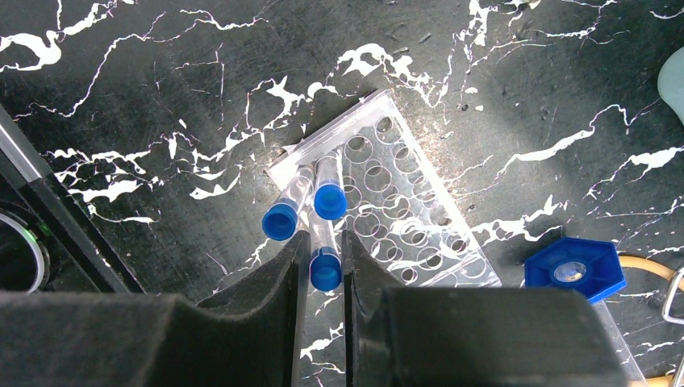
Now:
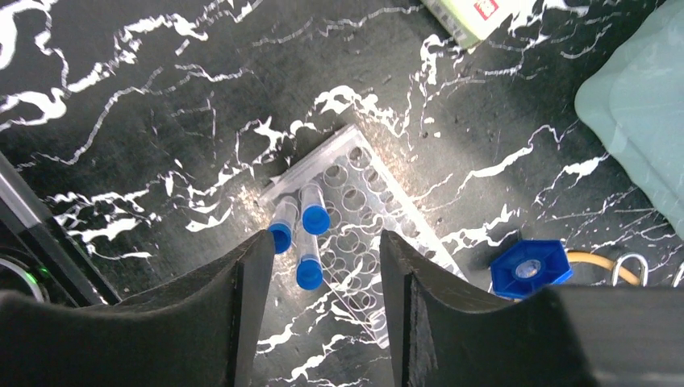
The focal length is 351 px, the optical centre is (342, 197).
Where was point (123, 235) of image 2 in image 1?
[124, 198]
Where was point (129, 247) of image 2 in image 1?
[131, 211]
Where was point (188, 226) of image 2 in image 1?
[192, 194]
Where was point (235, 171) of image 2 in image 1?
[244, 136]
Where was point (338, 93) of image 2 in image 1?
[366, 51]
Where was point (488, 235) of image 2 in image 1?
[526, 228]
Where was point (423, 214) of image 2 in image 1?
[453, 198]
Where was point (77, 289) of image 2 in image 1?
[80, 249]
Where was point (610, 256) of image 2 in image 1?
[670, 264]
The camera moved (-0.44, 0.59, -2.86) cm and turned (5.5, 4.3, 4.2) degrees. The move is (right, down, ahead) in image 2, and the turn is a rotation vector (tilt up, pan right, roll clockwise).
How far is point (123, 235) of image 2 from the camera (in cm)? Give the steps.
In image 1: (124, 198)
Lens distortion: small
With the camera's turn undone = (124, 198) rotated by (-5.5, -4.3, -4.2) degrees = (86, 251)
Parallax in x = 86 - 123 = -37 px
Pixels from centre = 86 - 342 = -256 px
Depth = (focal length · move right - pixels from centre · move ahead) / parallax = (351 · (-0.44) - (-256) · (-2.86)) / (-37) = (-154.44 - 732.16) / (-37) = -886.6 / (-37) = 24.0 cm
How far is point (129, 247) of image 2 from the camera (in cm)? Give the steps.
In image 1: (131, 211)
Lens distortion: small
With the camera's turn undone = (131, 211) rotated by (-5.5, -4.3, -4.2) degrees = (94, 264)
Parallax in x = 94 - 129 = -35 px
Pixels from centre = 94 - 342 = -248 px
Depth = (focal length · move right - pixels from centre · move ahead) / parallax = (351 · (-0.44) - (-248) · (-2.86)) / (-35) = (-154.44 - 709.28) / (-35) = -863.72 / (-35) = 24.7 cm
